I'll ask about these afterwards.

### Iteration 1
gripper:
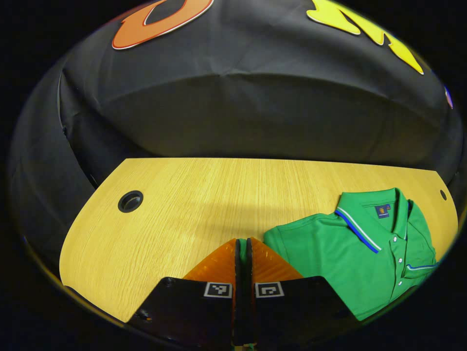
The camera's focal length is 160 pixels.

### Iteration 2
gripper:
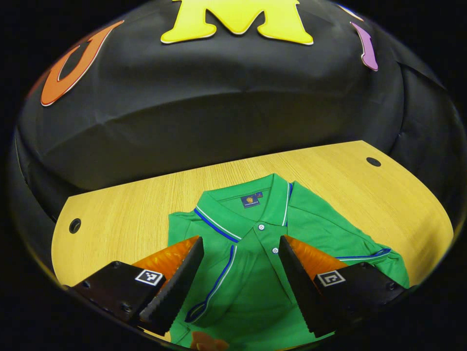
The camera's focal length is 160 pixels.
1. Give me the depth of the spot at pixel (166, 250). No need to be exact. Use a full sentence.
From where the picture was taken, the spot at pixel (166, 250) is about 109 millimetres away.
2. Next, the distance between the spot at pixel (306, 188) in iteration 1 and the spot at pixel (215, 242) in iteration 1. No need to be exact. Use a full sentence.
The segment joining the spot at pixel (306, 188) in iteration 1 and the spot at pixel (215, 242) in iteration 1 has a length of 169 millimetres.
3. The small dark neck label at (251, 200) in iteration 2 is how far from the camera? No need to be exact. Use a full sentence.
The z-distance from the camera to the small dark neck label at (251, 200) in iteration 2 is 263 millimetres.
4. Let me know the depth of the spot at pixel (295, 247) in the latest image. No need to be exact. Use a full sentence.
Relative to the camera, the spot at pixel (295, 247) in the latest image sits at a depth of 113 millimetres.
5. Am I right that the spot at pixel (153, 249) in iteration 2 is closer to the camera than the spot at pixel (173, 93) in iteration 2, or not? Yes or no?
yes
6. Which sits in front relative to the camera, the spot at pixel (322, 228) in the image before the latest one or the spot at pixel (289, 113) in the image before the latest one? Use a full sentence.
Checking the spot at pixel (322, 228) in the image before the latest one against the spot at pixel (289, 113) in the image before the latest one, the one with less depth is the spot at pixel (322, 228) in the image before the latest one.
